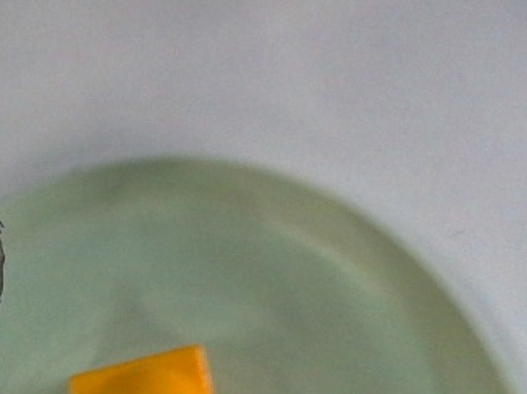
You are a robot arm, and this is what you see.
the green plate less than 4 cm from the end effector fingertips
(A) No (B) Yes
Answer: A
